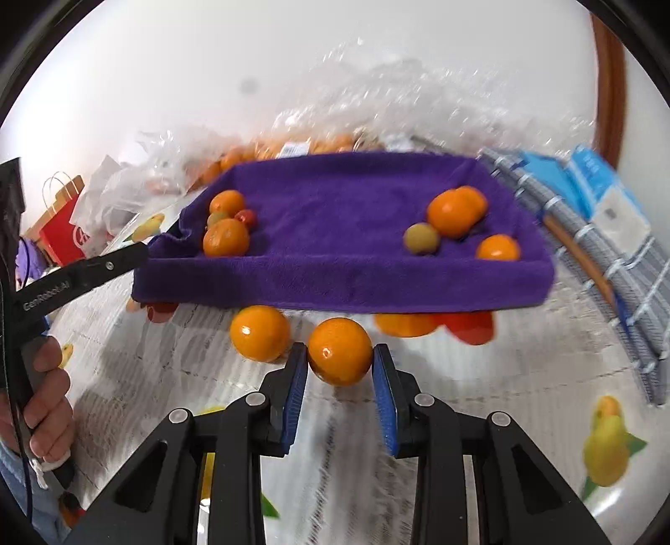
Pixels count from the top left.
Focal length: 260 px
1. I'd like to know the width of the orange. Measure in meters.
Probably around 0.029 m.
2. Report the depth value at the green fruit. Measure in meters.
Looks like 0.182 m.
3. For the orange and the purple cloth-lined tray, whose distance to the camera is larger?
The purple cloth-lined tray is the farther one.
